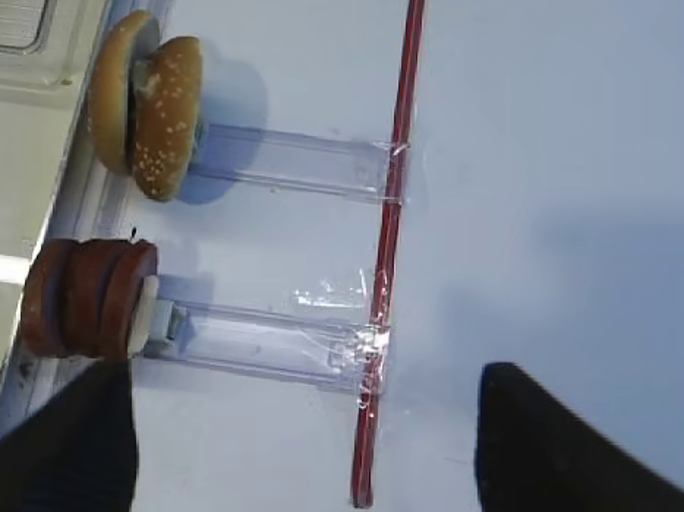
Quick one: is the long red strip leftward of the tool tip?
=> no
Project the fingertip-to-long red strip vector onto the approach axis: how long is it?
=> 210mm
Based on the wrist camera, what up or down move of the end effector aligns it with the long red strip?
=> 187mm down
